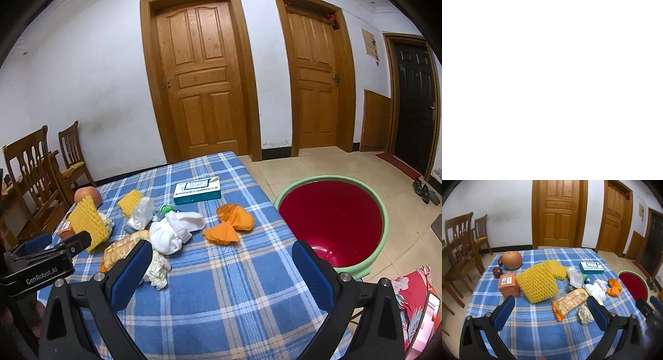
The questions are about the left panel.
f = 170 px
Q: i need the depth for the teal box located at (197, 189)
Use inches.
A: 13.1 in or so.
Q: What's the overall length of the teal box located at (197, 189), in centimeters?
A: 9.6 cm.
